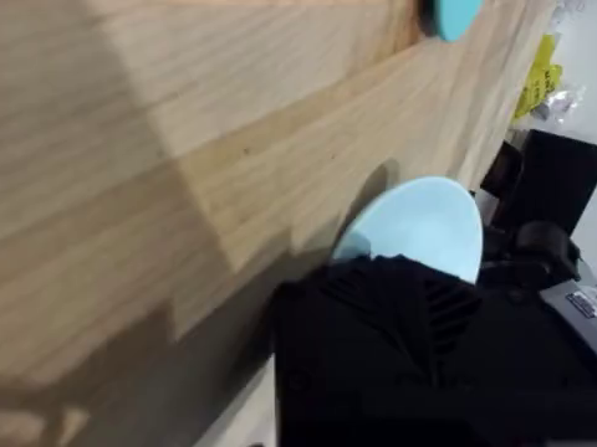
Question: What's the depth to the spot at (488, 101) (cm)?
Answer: I'd estimate 51.1 cm.

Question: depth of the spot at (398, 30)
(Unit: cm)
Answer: Approximately 16.8 cm.

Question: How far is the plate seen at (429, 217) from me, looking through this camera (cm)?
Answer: Depth: 21.5 cm.

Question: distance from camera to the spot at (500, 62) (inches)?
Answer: Estimated at 19.0 in.

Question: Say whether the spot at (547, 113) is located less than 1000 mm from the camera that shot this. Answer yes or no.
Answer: no

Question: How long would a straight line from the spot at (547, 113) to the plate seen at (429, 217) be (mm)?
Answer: 2370 mm

